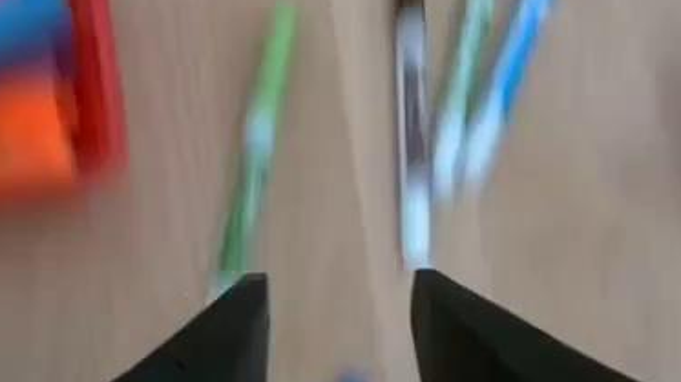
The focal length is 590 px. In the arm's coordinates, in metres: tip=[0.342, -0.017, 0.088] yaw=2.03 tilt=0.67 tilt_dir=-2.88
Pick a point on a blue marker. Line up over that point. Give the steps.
Blue marker: pixel (488, 125)
Going straight down, the gripper lands at: (269, 328)
Error right in the image: about 0.081 m
Error up in the image: about 0.076 m
Image right, in the arm's axes = (cos(yaw), sin(yaw)) = (cos(2.03), sin(2.03)) = (-0.443, 0.896)
Image up, in the arm's axes = (-sin(yaw), cos(yaw)) = (-0.896, -0.443)
Move = error right * image right + error up * image up = 0.081 * (-0.443, 0.896) + 0.076 * (-0.896, -0.443) = (-0.104, 0.039) m
Goal = tip + move = (0.342, -0.017) + (-0.104, 0.039) = (0.238, 0.022) m
Distance to move = sqrt((-0.104)^2 + 0.039^2) = 0.111 m
Lined up before the move (within 0.02 m)? 0.111 >= 0.02, so no
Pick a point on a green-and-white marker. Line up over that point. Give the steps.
Green-and-white marker: pixel (261, 132)
Going straight down, the gripper lands at: (269, 328)
Error right in the image: about -0.005 m
Error up in the image: about 0.067 m
Image right, in the arm's axes = (cos(yaw), sin(yaw)) = (cos(2.03), sin(2.03)) = (-0.443, 0.896)
Image up, in the arm's axes = (-sin(yaw), cos(yaw)) = (-0.896, -0.443)
Move = error right * image right + error up * image up = -0.005 * (-0.443, 0.896) + 0.067 * (-0.896, -0.443) = (-0.058, -0.034) m
Goal = tip + move = (0.342, -0.017) + (-0.058, -0.034) = (0.284, -0.051) m
Distance to move = sqrt((-0.058)^2 + (-0.034)^2) = 0.067 m
Lined up before the move (within 0.02 m)? 0.067 >= 0.02, so no
